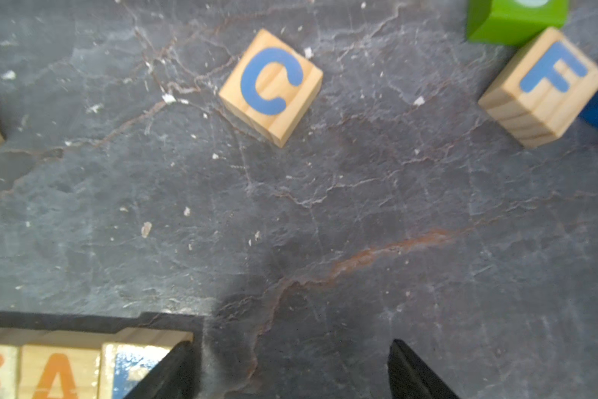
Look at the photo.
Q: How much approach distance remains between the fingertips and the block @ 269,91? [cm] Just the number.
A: 4.7
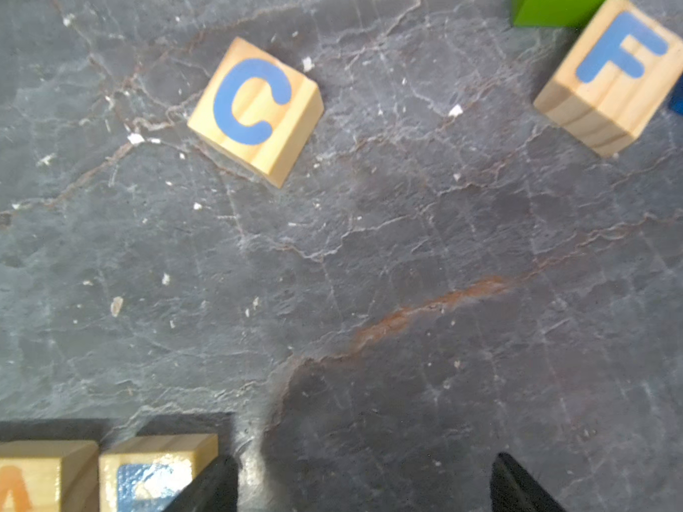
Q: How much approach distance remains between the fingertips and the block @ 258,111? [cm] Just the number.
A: 5.2
